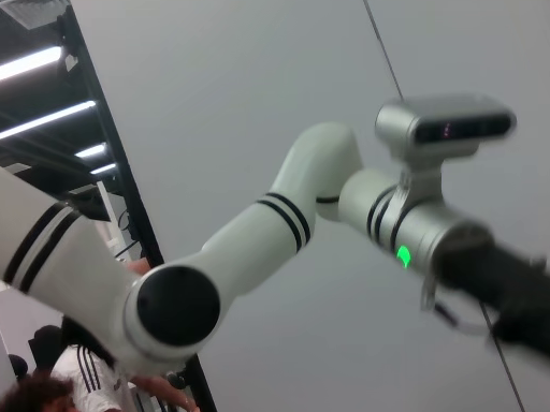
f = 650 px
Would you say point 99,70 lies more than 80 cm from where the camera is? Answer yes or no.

yes

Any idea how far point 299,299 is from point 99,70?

46.7 cm

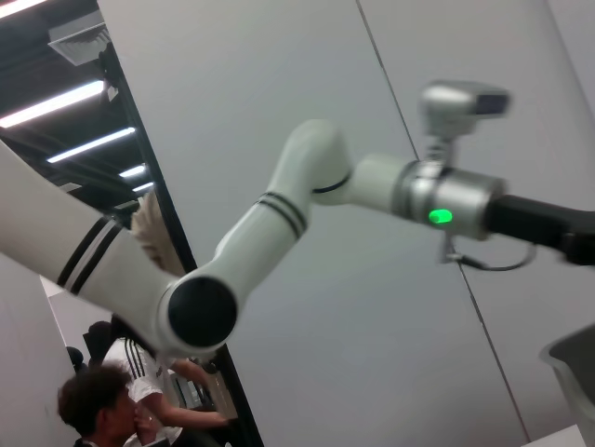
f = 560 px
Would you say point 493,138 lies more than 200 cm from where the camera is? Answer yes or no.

no

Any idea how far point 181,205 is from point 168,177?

5.5 cm

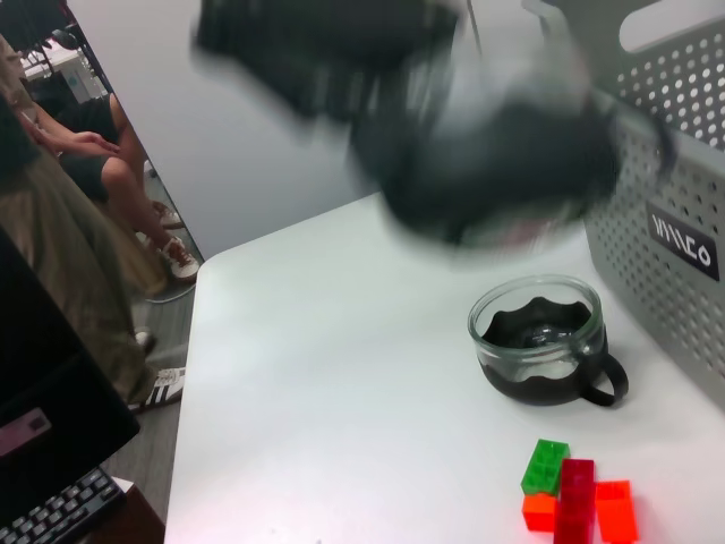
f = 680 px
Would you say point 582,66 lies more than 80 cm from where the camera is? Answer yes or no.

no

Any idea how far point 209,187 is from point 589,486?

66.1 cm

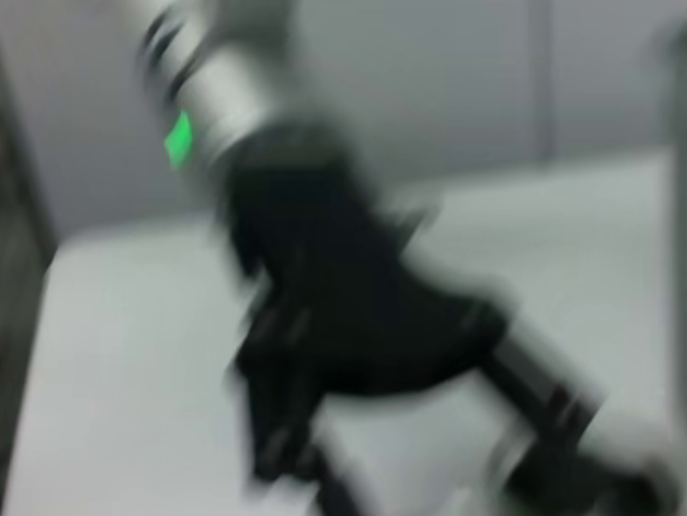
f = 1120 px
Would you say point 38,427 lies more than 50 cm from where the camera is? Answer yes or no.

yes

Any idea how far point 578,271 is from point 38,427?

33.4 cm

